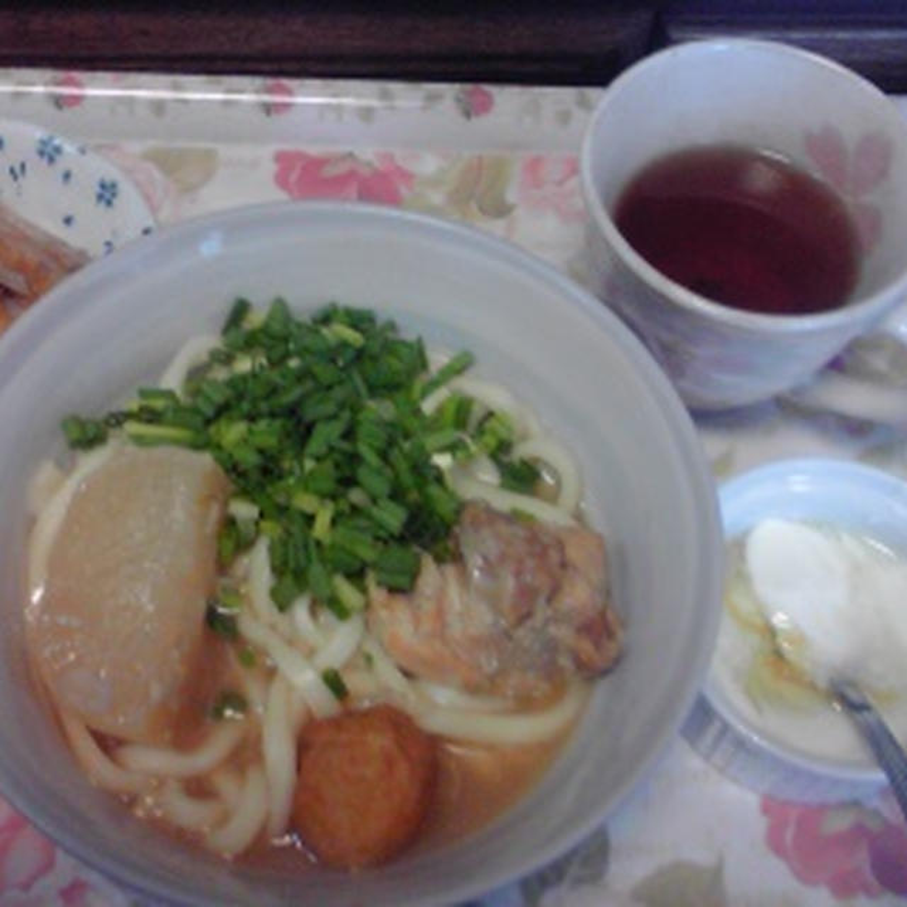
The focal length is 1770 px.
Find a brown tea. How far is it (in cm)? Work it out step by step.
Pixel: (741, 230)
Edges: (625, 190), (858, 267)
Size in pixels = sqrt((858 - 625)^2 + (267 - 190)^2) = 245 px
Real size: about 6.6 cm
Depth = focal length * real size / size in pixels = 1770 * 6.6 / 245 = 47.7 cm
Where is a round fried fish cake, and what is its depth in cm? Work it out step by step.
Pixel: (363, 785)
Edges: (330, 865), (393, 707)
Size in pixels = sqrt((393 - 330)^2 + (865 - 707)^2) = 170 px
Real size: about 3.8 cm
Depth = focal length * real size / size in pixels = 1770 * 3.8 / 170 = 39.6 cm
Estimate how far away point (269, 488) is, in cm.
43.6
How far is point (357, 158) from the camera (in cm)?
54.1
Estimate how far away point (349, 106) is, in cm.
54.3
